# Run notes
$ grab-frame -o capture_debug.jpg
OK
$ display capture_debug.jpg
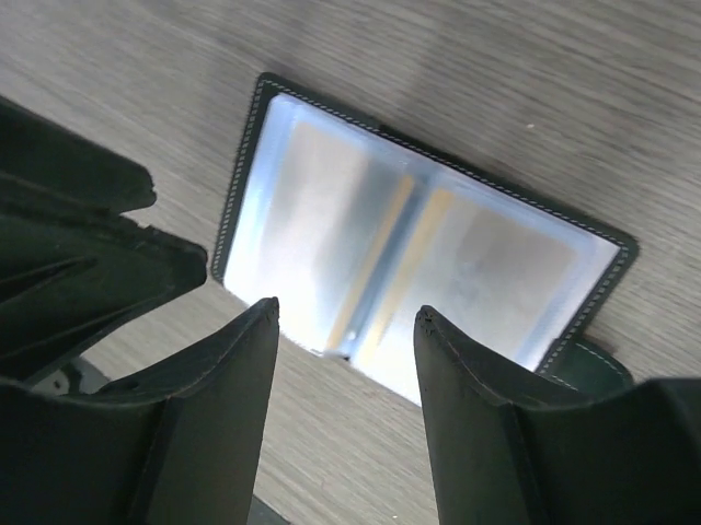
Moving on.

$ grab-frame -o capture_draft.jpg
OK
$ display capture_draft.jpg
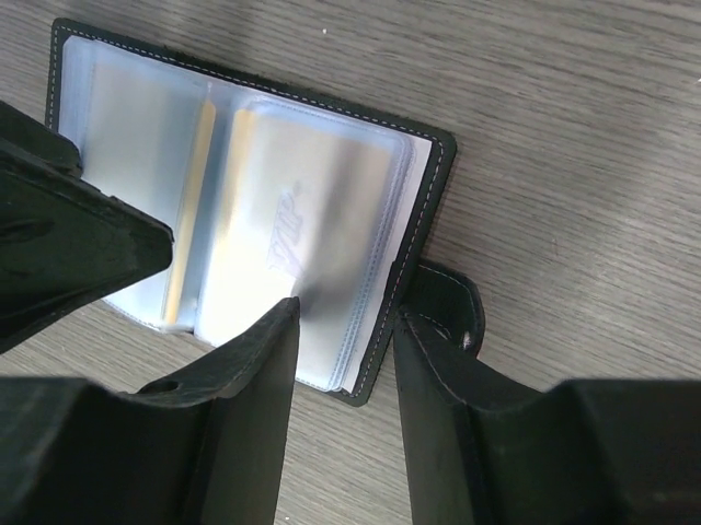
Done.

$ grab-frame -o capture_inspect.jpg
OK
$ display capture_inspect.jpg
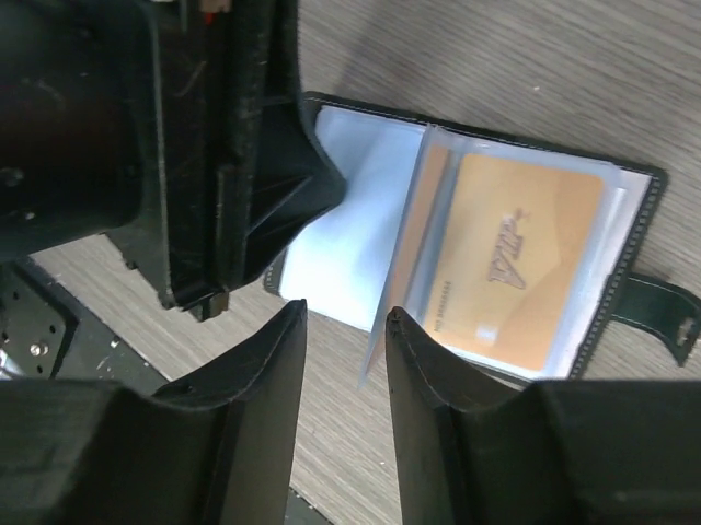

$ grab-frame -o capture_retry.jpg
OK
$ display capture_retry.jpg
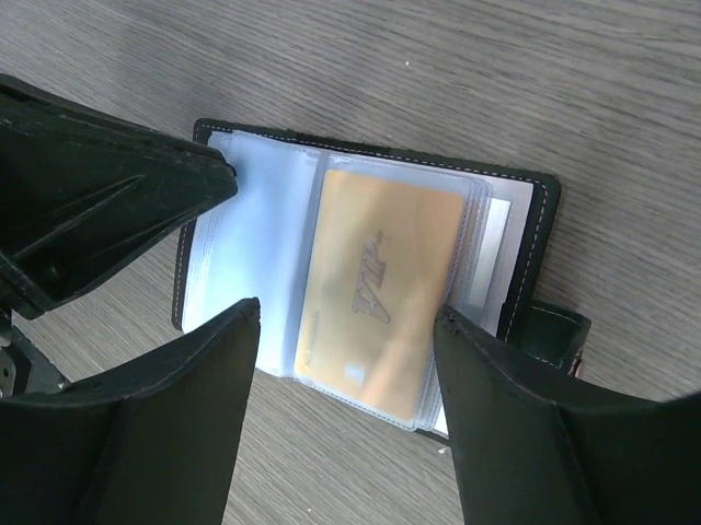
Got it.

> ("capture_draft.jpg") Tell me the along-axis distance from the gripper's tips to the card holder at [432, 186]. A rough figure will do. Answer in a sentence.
The gripper's remaining advance to be level with the card holder at [432, 186] is 2 cm.
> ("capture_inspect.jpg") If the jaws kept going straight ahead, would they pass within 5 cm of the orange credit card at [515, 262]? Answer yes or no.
No
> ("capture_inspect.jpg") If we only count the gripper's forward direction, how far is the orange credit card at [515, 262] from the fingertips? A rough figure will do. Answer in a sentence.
In the gripper's forward direction, the gap from the tips to the orange credit card at [515, 262] measures 3 cm.
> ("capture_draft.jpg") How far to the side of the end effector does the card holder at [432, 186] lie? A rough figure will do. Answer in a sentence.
Compared with the fingertips, the card holder at [432, 186] sits off to the side by 3 cm to the right.
